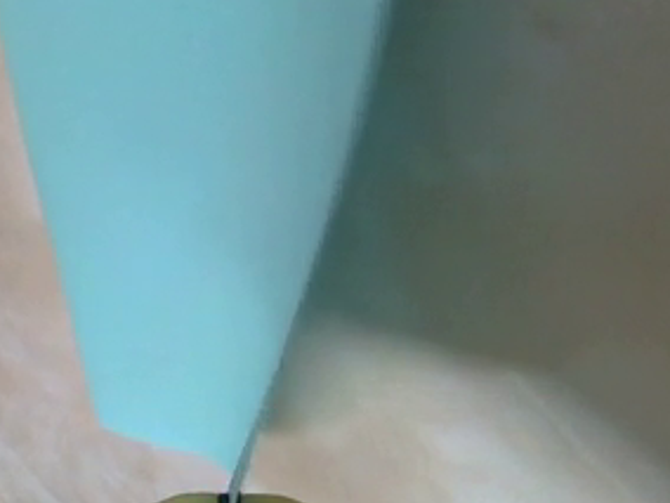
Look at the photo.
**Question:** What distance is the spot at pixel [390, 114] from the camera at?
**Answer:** 10.0 centimetres

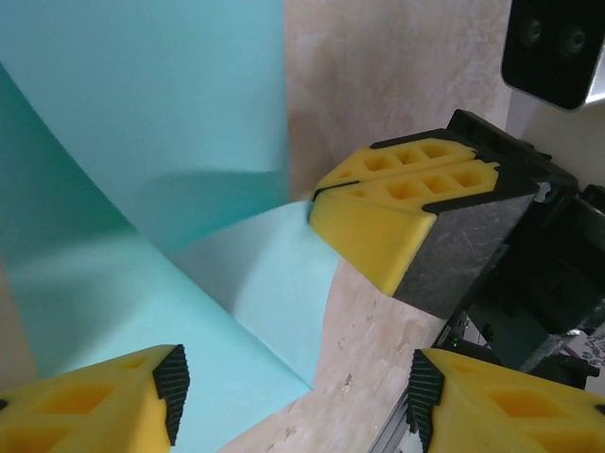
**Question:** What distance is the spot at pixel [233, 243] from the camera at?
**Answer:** 13.2 centimetres

